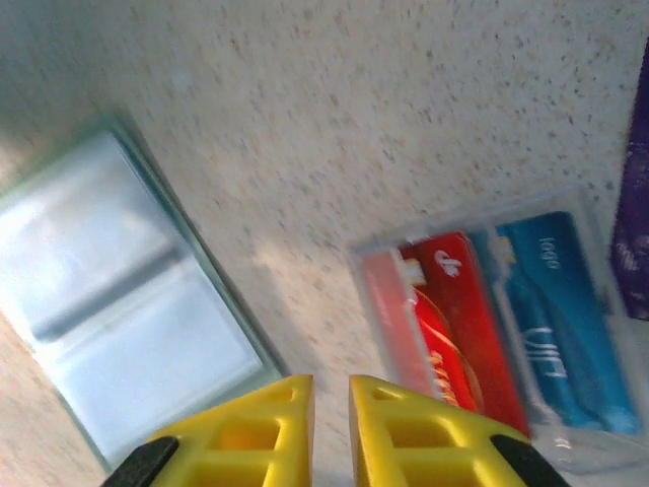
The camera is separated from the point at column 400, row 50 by 7.6 inches.
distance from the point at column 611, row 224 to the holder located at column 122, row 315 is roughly 9.7 inches
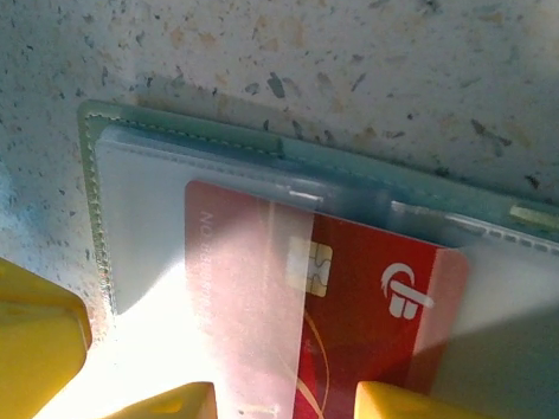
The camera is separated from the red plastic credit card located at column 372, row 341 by 3.4 inches.
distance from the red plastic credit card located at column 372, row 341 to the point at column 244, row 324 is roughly 1.2 inches
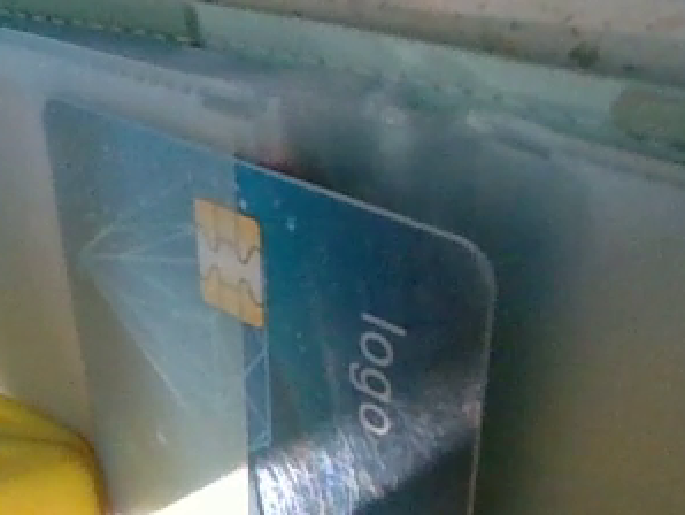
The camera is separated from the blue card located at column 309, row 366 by 3.1 inches.
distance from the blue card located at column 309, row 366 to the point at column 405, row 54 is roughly 1.1 inches
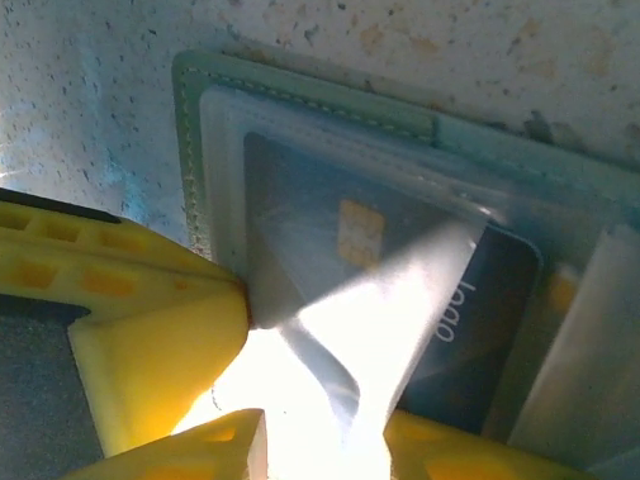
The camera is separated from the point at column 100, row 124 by 5.9 inches.
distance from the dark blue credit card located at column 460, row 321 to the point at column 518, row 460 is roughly 0.8 inches
